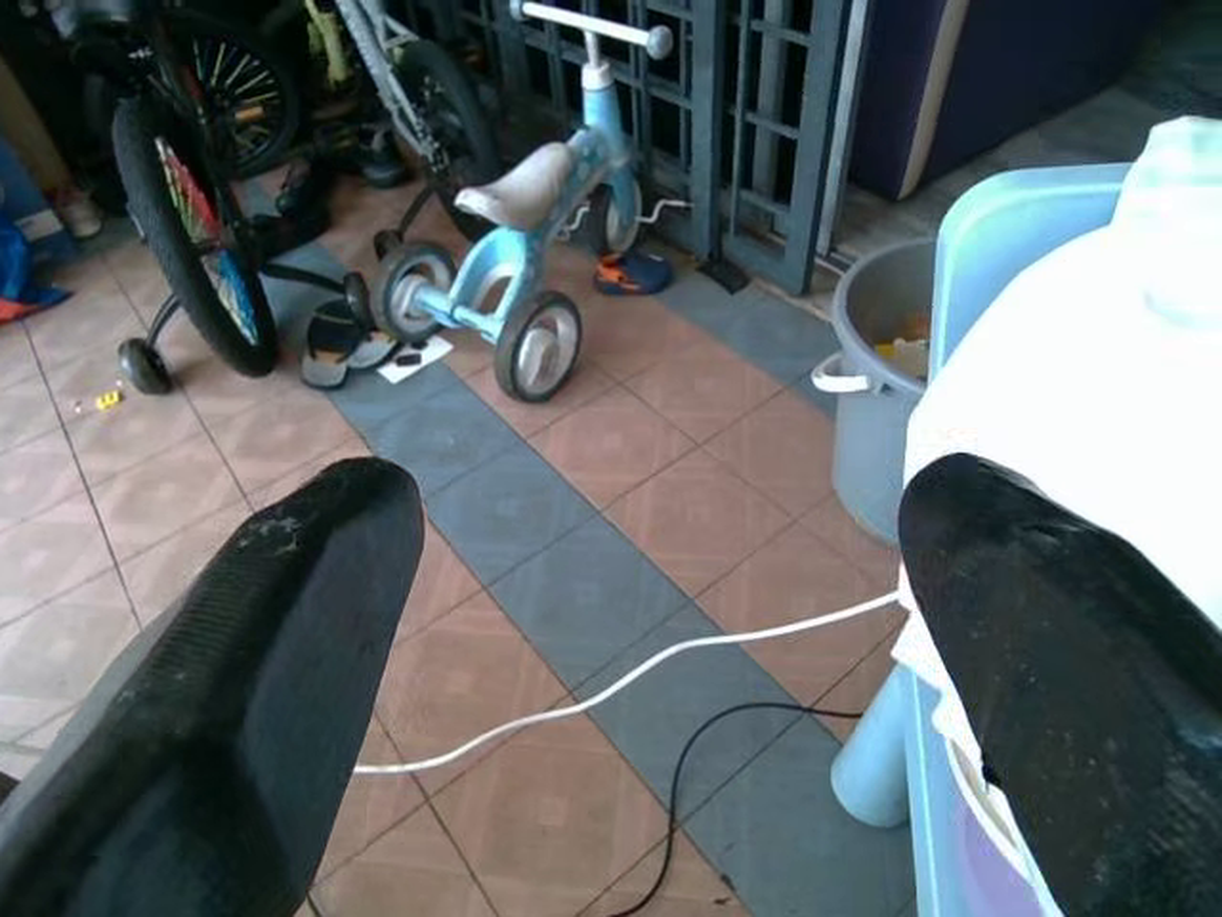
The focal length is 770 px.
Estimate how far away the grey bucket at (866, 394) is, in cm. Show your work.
Actual span ≈ 34.2 cm
Opposite edges: (855, 519), (879, 250)
Span in the image = √((879 - 855)² + (519 - 250)²) = 270 px
Distance from the camera = focal length × actual span / span in the image = 770 × 34.2 / 270 = 97.5 cm
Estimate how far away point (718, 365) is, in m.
1.231
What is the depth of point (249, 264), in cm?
124.0
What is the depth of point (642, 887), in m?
0.758
